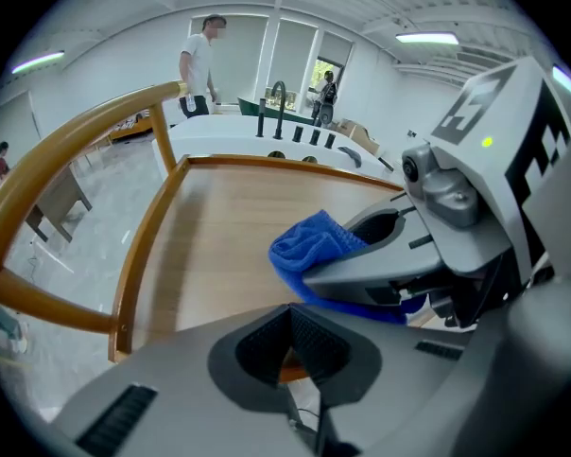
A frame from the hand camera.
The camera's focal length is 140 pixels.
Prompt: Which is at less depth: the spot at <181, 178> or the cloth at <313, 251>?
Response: cloth at <313, 251>

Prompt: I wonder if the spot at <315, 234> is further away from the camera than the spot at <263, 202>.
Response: No

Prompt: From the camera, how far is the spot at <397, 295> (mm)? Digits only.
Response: 62

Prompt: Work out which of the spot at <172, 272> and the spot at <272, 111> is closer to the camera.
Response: spot at <172, 272>

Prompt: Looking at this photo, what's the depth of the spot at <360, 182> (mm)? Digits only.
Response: 292

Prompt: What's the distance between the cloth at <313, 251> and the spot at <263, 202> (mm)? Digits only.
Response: 119

